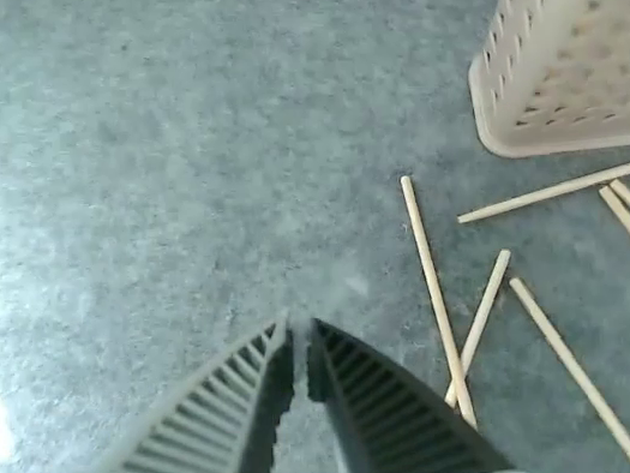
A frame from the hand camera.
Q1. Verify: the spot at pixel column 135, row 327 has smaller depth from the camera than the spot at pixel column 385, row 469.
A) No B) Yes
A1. A)

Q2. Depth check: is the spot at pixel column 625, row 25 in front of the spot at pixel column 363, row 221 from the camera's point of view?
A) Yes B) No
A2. A)

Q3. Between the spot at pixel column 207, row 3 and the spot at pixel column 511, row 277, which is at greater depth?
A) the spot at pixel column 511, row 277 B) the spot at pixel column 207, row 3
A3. B)

